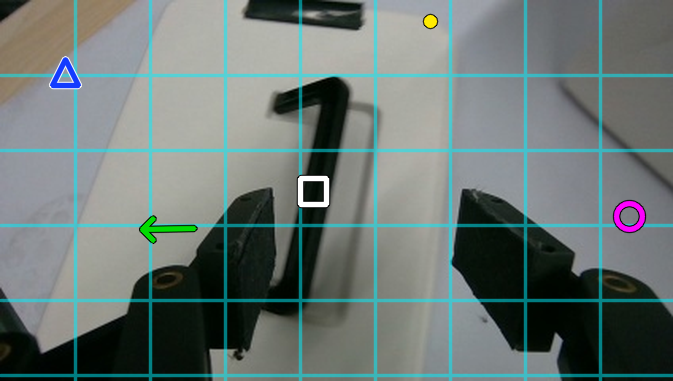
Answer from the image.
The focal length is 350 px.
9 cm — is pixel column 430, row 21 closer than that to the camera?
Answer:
Nope
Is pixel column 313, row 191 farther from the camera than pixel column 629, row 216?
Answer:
Nope
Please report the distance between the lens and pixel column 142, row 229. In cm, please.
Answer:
16.8 cm
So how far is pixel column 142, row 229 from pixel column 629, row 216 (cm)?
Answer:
25.2 cm
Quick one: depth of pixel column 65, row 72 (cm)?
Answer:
23.1 cm
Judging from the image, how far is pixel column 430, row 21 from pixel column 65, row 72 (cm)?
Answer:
24.0 cm
